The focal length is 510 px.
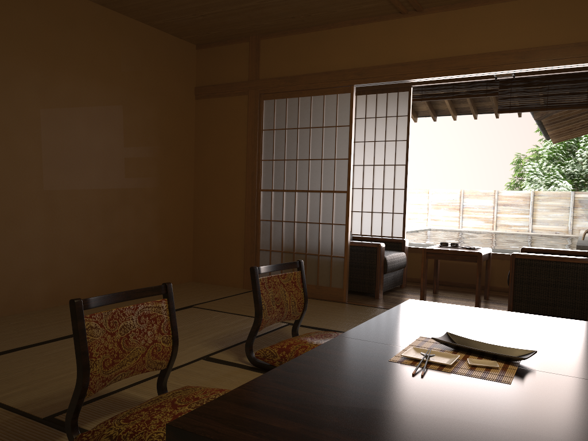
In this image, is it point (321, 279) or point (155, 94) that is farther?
point (321, 279)

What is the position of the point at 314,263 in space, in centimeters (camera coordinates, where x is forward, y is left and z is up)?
(780, -31, -50)

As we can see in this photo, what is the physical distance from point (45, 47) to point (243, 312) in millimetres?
2542

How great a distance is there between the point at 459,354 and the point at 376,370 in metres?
0.40

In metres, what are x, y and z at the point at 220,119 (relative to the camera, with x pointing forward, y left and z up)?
(5.22, 0.76, 1.14)

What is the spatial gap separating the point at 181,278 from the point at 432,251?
8.41 feet

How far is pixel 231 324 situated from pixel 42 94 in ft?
7.43

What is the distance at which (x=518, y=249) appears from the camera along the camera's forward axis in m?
6.81

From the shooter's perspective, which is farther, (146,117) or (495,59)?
(146,117)

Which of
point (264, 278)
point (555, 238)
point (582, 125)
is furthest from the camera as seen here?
point (555, 238)

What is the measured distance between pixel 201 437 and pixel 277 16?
401cm

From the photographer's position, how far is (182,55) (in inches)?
204

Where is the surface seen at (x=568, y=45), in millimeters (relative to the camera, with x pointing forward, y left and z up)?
(3637, -1963, 1326)

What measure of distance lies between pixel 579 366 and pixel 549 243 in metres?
7.09

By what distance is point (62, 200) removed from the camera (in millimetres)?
4079

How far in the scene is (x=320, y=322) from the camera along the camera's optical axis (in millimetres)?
3828

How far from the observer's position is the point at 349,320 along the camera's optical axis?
392 centimetres

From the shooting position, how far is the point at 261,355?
2.67 metres

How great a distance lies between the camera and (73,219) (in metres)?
4.18

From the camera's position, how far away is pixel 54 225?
403cm

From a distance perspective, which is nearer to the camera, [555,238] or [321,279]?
[321,279]

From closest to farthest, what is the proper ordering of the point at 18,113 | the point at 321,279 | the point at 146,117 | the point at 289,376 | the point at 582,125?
the point at 289,376 → the point at 18,113 → the point at 146,117 → the point at 321,279 → the point at 582,125

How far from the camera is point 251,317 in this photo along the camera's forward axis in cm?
391
